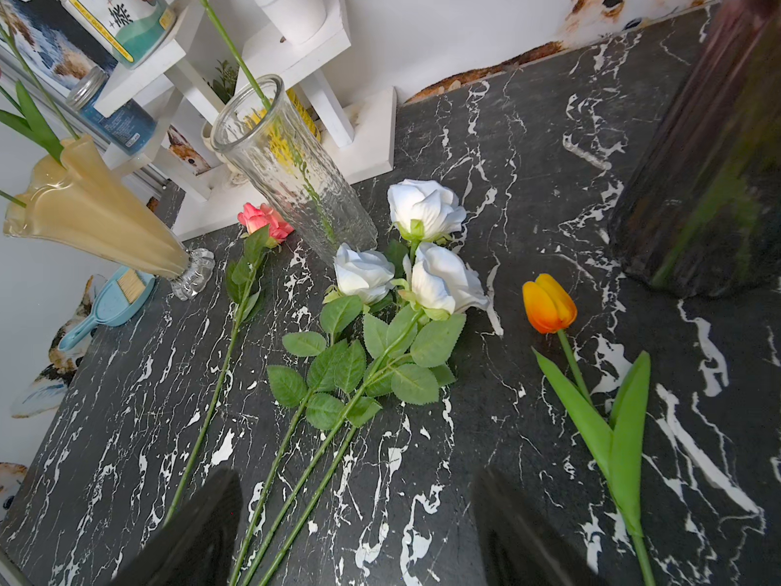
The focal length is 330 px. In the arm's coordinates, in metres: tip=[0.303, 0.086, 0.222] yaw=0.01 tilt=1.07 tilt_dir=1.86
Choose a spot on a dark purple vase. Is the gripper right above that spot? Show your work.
Dark purple vase: at (724, 153)
Going straight down, the gripper lands at: (481, 500)
Offset right in the picture ≈ 0.162 m
Offset up in the picture ≈ 0.136 m
Picture right, in the arm's axes = (cos(yaw), sin(yaw)) = (cos(0.01), sin(0.01)) = (1.000, 0.010)
Picture up, in the arm's axes = (-sin(yaw), cos(yaw)) = (-0.010, 1.000)
Move = offset right × picture right + offset up × picture up = 0.162 × (1.000, 0.010) + 0.136 × (-0.010, 1.000) = (0.161, 0.138) m
Target = tip + move = (0.303, 0.086) + (0.161, 0.138) = (0.464, 0.224) m
Length of the move = √(0.161² + 0.138²) = 0.212 m
Lined up (within 0.02 m)? 0.212 ≥ 0.02, so no
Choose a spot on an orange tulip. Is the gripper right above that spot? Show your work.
Orange tulip: at (549, 304)
Going straight down, the gripper lands at: (481, 500)
Offset right in the picture ≈ 0.080 m
Offset up in the picture ≈ 0.122 m
Picture right, in the arm's axes = (cos(yaw), sin(yaw)) = (cos(0.01), sin(0.01)) = (1.000, 0.010)
Picture up, in the arm's axes = (-sin(yaw), cos(yaw)) = (-0.010, 1.000)
Move = offset right × picture right + offset up × picture up = 0.080 × (1.000, 0.010) + 0.122 × (-0.010, 1.000) = (0.079, 0.123) m
Target = tip + move = (0.303, 0.086) + (0.079, 0.123) = (0.382, 0.209) m
Length of the move = √(0.079² + 0.123²) = 0.146 m
Lined up (within 0.02 m)? 0.146 ≥ 0.02, so no
